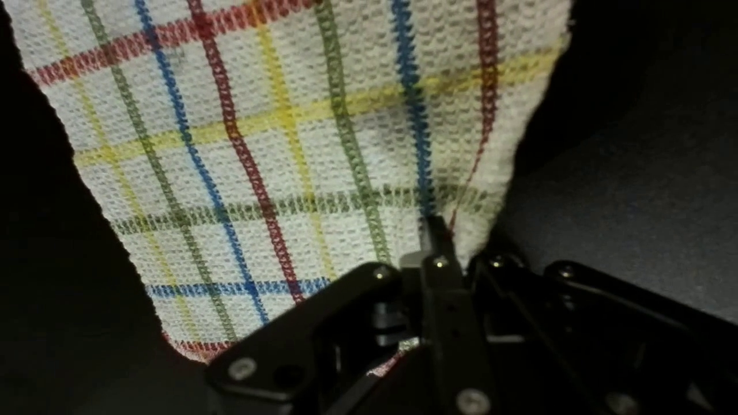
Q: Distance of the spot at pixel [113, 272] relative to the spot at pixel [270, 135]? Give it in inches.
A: 6.7 inches
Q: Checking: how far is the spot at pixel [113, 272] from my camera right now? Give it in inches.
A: 11.0 inches
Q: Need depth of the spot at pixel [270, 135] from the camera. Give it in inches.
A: 7.6 inches
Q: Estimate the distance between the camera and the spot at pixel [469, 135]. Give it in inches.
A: 6.5 inches
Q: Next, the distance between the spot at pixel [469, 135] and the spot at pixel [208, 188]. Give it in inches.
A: 5.2 inches
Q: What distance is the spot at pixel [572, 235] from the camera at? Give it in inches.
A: 6.9 inches
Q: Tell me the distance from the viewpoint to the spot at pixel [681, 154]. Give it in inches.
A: 5.9 inches
